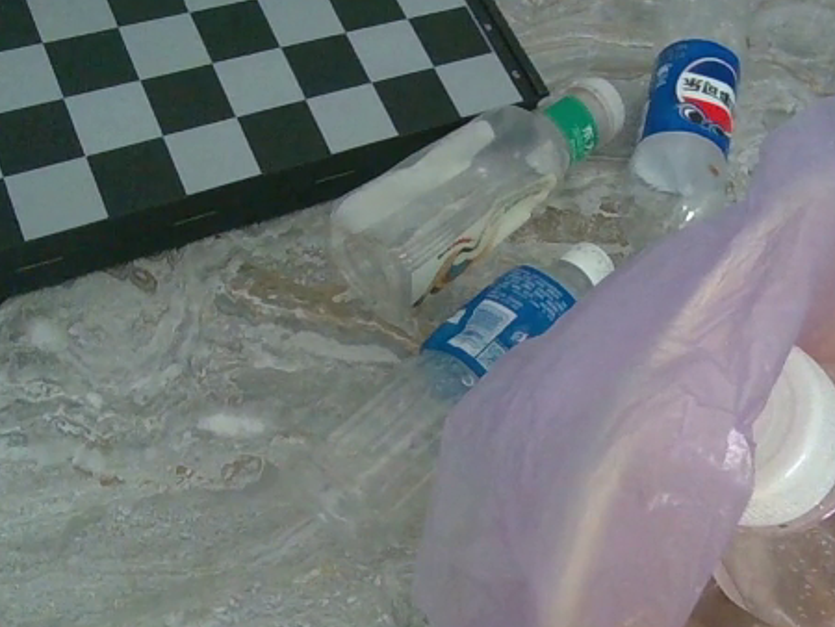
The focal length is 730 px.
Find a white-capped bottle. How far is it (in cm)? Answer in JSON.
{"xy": [425, 219], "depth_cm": 36.7}
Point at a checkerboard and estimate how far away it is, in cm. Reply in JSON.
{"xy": [112, 117], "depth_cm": 38.7}
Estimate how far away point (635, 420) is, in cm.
7.8
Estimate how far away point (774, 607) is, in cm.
15.0
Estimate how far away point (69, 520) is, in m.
0.355
